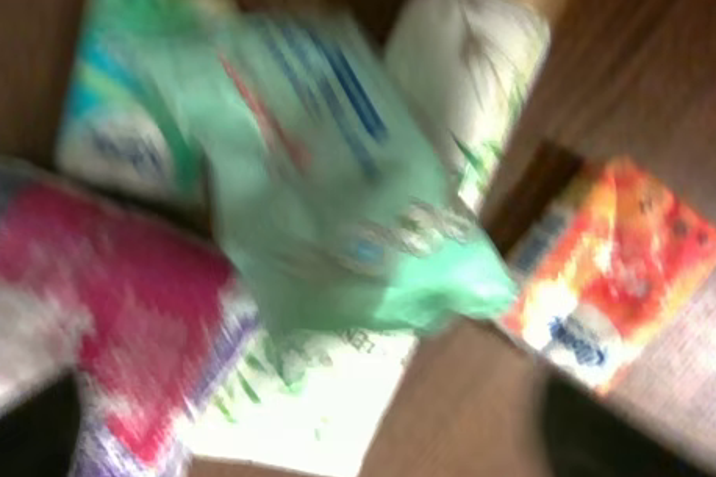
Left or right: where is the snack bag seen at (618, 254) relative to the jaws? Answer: right
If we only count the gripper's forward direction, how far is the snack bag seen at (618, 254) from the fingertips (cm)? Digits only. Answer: 8.5
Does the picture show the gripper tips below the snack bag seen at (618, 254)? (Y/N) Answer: Y
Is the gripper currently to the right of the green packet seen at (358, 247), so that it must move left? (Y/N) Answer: N
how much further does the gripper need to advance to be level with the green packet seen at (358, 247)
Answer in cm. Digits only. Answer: 4.4
